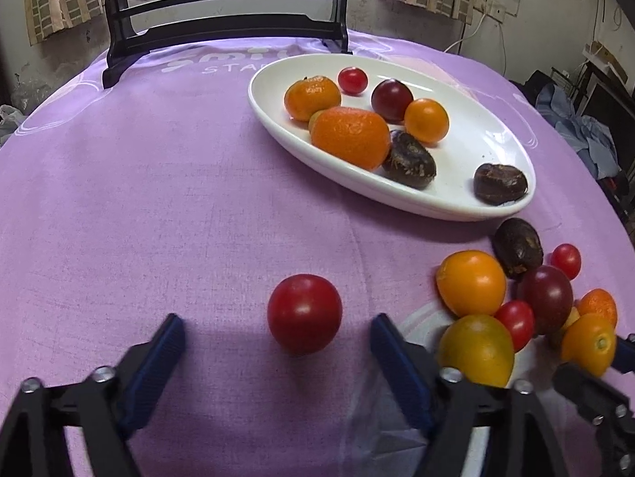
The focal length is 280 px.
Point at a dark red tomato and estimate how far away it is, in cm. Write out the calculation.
Position in the image: (304, 306)
Opposite edges: (277, 340), (332, 285)
Size in pixels = sqrt((332 - 277)^2 + (340 - 285)^2) = 78 px
Actual size ≈ 3.1 cm
Depth = focal length * actual size / size in pixels = 280 * 3.1 / 78 = 11.1 cm
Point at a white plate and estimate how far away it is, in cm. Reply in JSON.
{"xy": [476, 139], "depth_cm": 21.5}
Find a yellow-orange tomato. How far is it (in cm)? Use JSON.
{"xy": [468, 279], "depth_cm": 10.7}
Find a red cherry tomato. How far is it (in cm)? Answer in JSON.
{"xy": [352, 79], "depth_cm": 23.3}
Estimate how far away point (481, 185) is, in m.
0.150
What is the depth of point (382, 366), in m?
0.097
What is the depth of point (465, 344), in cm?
8.9
